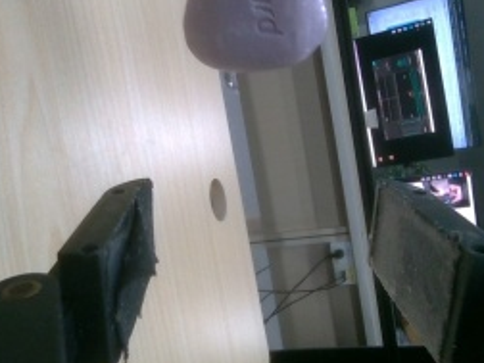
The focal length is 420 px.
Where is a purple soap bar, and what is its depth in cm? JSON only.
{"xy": [254, 8], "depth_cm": 13.5}
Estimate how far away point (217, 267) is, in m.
0.461
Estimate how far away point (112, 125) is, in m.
0.308
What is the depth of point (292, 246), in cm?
190.4
